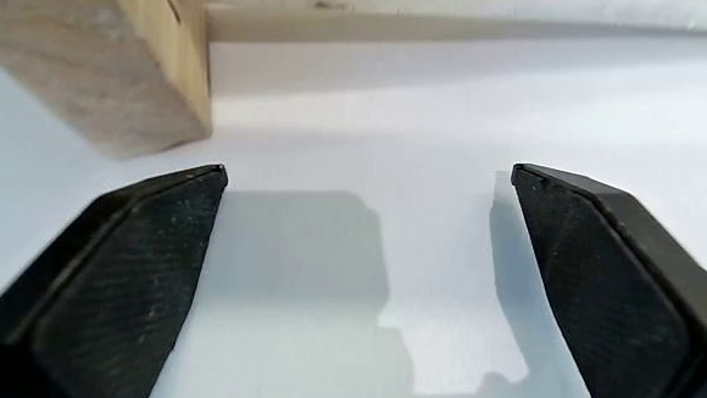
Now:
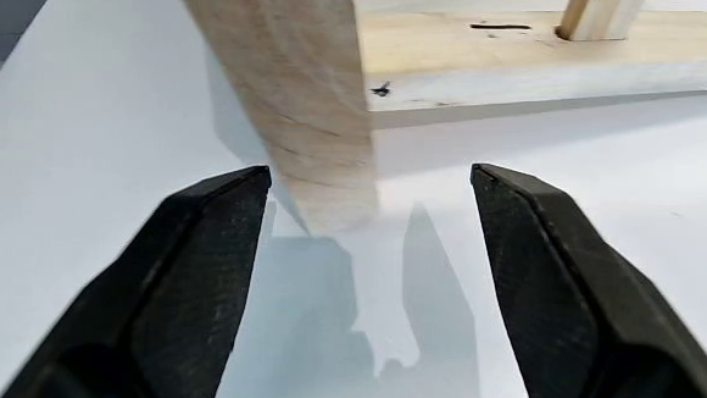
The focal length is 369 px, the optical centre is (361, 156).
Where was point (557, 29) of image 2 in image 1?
moved
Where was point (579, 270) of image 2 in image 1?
on the gripper
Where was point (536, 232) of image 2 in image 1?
on the gripper
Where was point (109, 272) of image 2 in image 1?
on the gripper
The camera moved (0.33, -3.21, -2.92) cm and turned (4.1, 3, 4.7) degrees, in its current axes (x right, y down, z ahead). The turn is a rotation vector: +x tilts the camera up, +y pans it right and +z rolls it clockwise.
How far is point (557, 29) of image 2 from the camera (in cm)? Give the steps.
In image 1: it moved, so can't triangulate
Estimated depth ≈ 14.0 cm
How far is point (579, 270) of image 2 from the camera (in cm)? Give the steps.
In image 1: it moves with the camera, so can't triangulate
Estimated depth ≈ 5.6 cm
